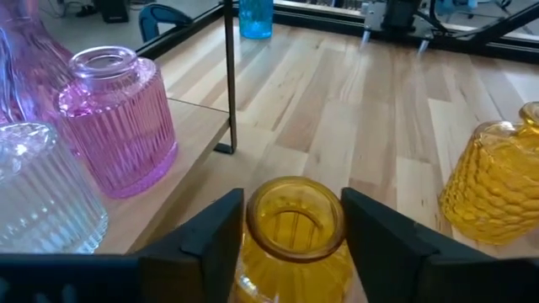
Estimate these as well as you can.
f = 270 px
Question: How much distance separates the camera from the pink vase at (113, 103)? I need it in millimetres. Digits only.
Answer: 144

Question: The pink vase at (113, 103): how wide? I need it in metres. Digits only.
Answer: 0.058

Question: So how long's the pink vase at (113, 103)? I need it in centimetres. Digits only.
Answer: 9.1

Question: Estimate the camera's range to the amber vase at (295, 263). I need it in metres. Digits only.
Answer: 0.088

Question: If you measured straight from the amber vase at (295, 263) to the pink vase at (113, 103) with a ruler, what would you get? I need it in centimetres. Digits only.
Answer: 12.4

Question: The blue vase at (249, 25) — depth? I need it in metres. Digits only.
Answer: 0.502

